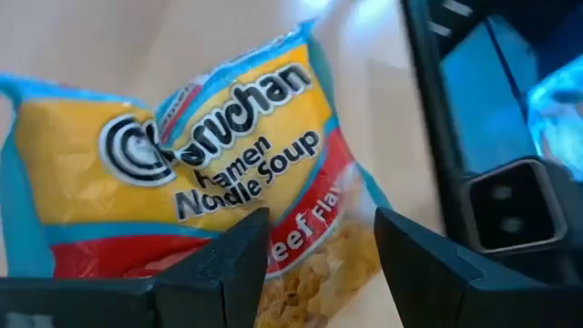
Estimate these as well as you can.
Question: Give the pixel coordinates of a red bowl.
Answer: Not in this picture.

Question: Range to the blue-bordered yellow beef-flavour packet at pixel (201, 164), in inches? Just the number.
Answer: 4.1

